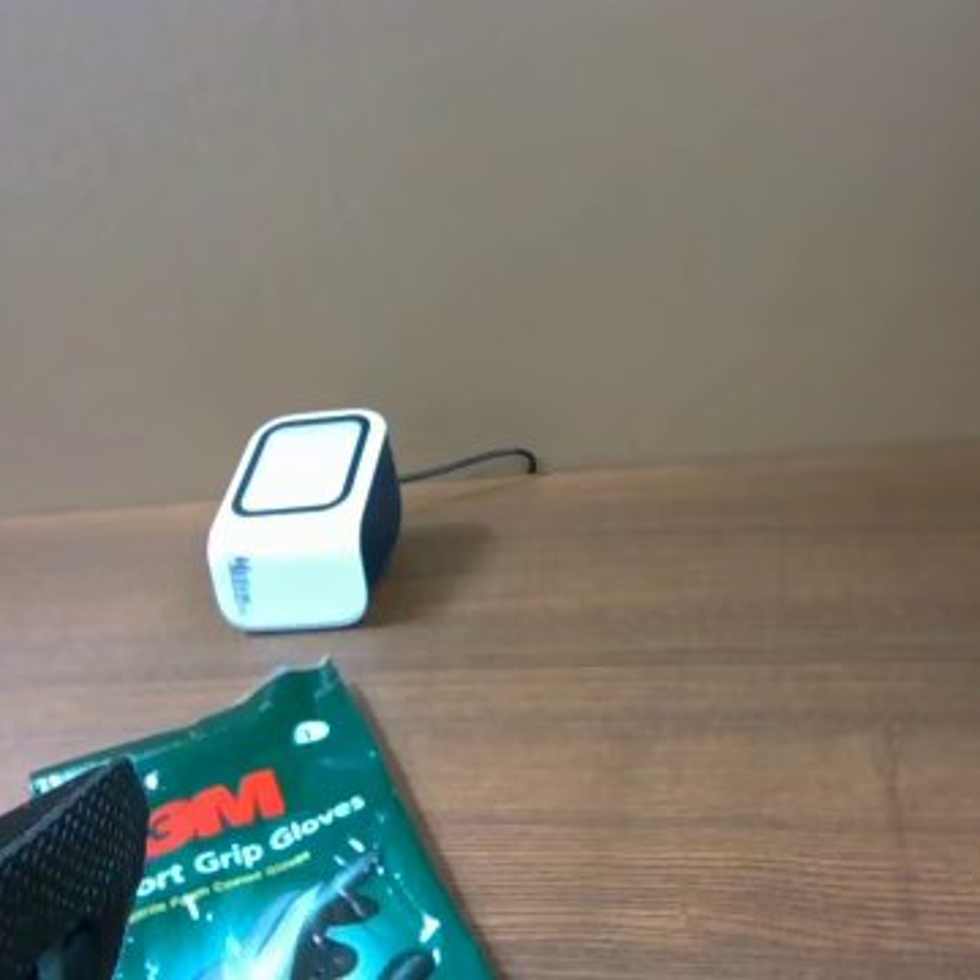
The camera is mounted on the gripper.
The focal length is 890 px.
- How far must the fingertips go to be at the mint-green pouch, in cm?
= 25.6
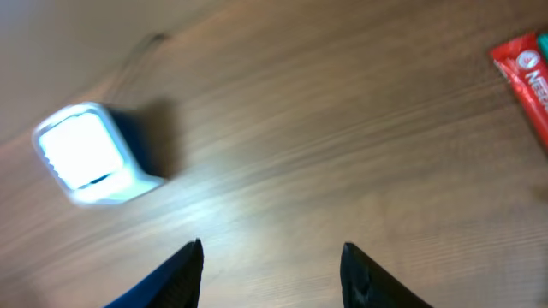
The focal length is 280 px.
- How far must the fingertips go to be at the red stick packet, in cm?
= 30.4
